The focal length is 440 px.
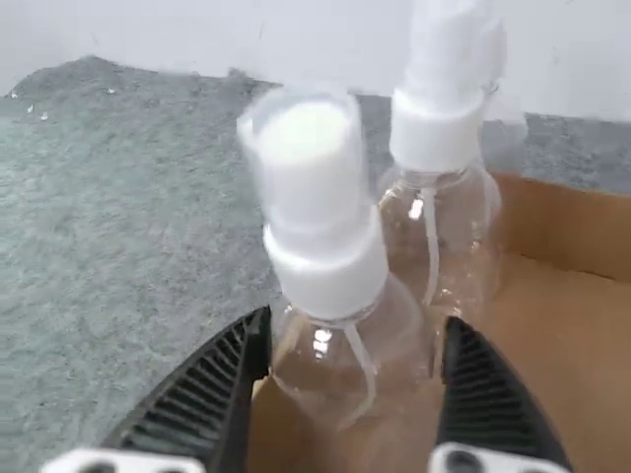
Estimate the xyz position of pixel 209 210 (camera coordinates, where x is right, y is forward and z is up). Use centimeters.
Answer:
(-7.7, 29.7, 1.8)

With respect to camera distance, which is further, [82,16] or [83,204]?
[82,16]

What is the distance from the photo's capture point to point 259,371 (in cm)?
11.5

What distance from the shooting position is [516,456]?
75 millimetres

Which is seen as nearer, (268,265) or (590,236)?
(590,236)

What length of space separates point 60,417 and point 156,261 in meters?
0.096

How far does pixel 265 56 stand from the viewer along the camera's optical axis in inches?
15.53

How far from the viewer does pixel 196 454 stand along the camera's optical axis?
77 millimetres

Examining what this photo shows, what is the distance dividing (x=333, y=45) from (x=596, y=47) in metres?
0.183

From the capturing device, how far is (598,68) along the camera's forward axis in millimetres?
274

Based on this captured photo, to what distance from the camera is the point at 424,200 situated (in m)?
0.132

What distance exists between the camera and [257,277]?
247 mm

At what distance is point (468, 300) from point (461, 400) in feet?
0.372

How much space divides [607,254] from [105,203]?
0.313m

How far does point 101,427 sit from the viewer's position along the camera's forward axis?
7.94 inches

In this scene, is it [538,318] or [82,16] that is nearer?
[538,318]

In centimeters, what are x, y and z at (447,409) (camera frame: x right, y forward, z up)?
(2.5, 9.0, -3.4)

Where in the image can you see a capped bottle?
(330, 366)
